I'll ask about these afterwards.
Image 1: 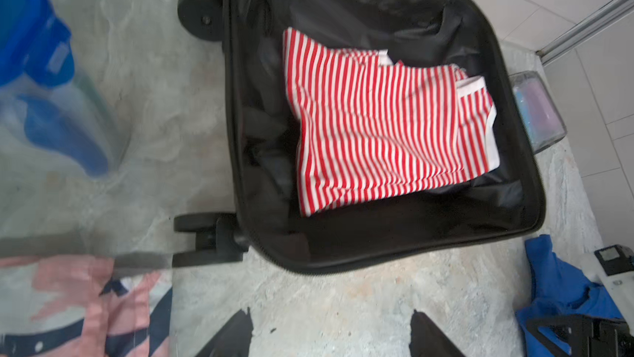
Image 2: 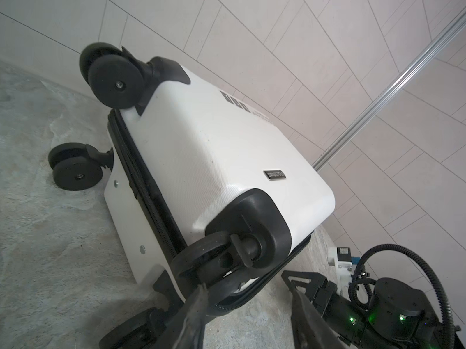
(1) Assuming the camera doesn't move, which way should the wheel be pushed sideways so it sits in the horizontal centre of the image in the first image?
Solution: Right
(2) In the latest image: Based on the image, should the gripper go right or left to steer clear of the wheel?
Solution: Right
